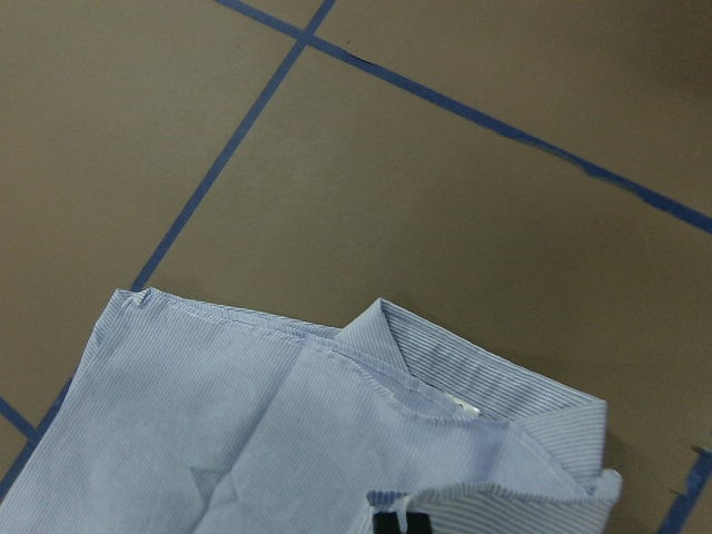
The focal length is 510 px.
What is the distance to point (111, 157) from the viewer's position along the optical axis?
0.45m

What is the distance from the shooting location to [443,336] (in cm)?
34.1

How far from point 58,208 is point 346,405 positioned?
310 mm

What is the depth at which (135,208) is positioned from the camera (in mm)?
431

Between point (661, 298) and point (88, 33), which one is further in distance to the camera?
point (88, 33)

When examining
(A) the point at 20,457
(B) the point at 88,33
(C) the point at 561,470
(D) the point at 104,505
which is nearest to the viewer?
(C) the point at 561,470

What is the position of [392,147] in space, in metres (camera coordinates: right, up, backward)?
(0.027, 0.090, -0.394)

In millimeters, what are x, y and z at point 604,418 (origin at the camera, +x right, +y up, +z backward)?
(145, -90, -301)

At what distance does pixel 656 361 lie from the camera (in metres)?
0.32

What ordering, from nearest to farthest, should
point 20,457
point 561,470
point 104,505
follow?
1. point 561,470
2. point 104,505
3. point 20,457

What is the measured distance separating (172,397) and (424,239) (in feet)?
0.70

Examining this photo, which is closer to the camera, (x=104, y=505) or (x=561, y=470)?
(x=561, y=470)

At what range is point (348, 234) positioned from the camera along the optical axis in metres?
0.39

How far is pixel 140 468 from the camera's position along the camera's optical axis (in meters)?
0.36

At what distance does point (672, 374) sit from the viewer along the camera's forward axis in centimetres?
31.9

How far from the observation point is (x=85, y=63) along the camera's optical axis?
482 mm

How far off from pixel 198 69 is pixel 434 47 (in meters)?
0.20

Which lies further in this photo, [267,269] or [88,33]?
[88,33]

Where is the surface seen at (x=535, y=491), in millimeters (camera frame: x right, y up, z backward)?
(102, -130, -295)

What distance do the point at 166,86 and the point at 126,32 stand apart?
0.08 metres

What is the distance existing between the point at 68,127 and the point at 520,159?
395 millimetres

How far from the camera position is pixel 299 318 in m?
0.38

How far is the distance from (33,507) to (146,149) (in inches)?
11.48
